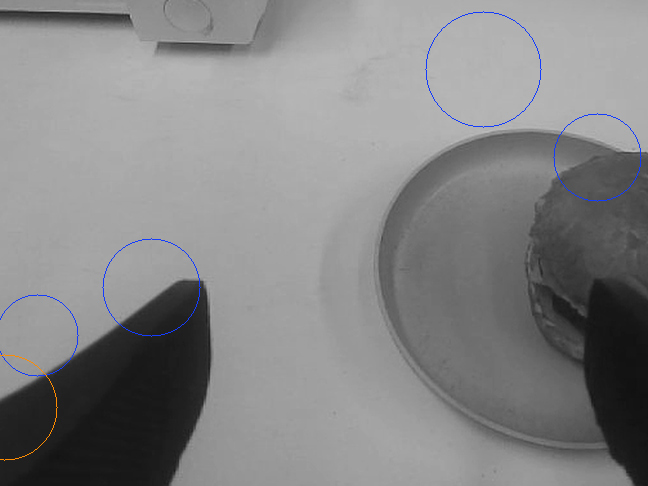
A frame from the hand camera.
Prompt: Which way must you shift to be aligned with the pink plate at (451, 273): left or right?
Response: It's right for the pink plate at (451, 273).

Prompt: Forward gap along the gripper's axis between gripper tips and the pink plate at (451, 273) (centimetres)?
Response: 23.4 centimeters or so.

